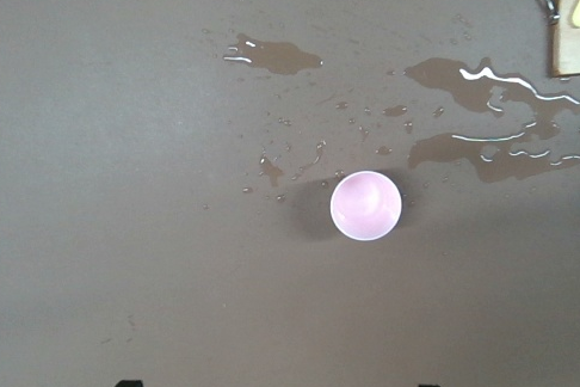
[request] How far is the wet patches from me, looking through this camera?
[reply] It's about 0.563 m away.
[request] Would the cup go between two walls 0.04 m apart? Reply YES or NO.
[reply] NO
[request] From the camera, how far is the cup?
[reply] Around 0.580 m.
